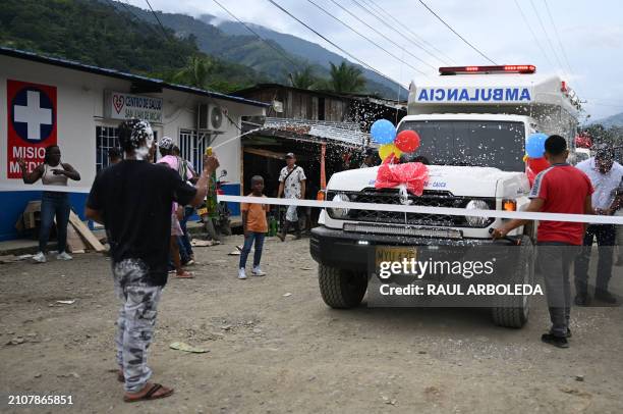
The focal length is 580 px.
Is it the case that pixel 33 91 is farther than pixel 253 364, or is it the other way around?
pixel 33 91

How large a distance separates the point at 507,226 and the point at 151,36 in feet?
147

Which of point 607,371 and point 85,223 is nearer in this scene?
point 607,371

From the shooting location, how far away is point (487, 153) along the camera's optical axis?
654 centimetres

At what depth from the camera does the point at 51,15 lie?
41219mm

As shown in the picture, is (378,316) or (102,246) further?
(102,246)

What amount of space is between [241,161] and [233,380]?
1216 cm

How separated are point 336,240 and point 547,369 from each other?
6.96 feet

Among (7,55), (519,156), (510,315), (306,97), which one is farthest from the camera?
(306,97)

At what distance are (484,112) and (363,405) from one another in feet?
18.3

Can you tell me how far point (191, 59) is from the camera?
4056cm

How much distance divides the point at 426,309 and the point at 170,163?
3770 millimetres

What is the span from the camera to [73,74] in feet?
35.3

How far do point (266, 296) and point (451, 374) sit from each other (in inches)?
127

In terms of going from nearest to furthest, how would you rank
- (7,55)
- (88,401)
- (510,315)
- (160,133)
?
(88,401), (510,315), (7,55), (160,133)

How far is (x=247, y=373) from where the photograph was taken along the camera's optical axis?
4.35 metres

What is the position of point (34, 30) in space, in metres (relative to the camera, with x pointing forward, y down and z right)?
(38.50, -11.72, -18.41)

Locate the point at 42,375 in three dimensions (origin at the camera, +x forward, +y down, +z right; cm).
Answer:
(429, 125, -199)

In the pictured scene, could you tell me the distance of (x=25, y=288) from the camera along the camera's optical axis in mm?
7242

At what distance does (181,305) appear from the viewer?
260 inches

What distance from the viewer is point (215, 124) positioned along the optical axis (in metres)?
14.7

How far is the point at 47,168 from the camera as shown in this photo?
858 cm

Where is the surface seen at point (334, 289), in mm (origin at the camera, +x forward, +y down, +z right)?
(6117, 864, 241)
